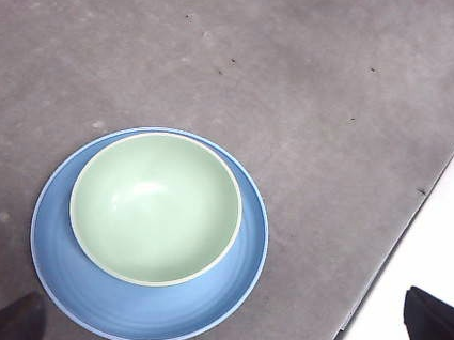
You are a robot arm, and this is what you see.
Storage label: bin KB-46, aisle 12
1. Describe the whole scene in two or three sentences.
A pale green bowl sits on a blue plate, on a grey surface with a few small dark specks. A white area is visible beyond the edge of the surface at the lower right. Dark gripper tips show at the bottom corners.
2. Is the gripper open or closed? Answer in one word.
Open
3. In the approach direction, what's the distance between the fingertips and the bowl @ (x=156, y=207) (centimeters)? No need to be exact. Reply in plain English.
30 cm forward.
4. aligned with the bowl @ (x=156, y=207) within 5 cm? True or false?
False.
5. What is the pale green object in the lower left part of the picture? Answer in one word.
Bowl
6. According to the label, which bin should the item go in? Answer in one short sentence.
The item should go in bin KB-46.
7. Report the depth value at the plate @ (x=145, y=306). (Unit: centimeters) No need to be exact. Reply in plain English.
It's roughly 40 cm from the lens.
